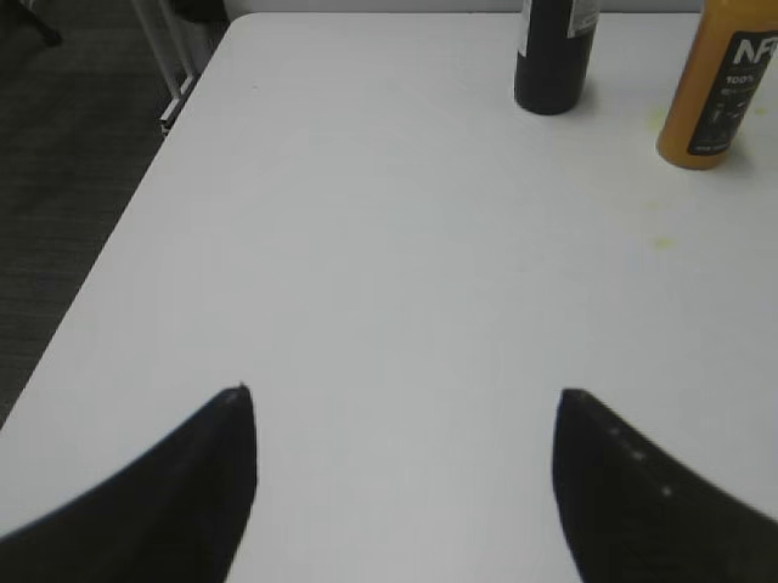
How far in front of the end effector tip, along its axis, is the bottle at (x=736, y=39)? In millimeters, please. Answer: Roughly 317 mm
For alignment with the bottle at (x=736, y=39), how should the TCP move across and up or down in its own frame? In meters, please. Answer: Right by 0.218 m; up by 0.076 m
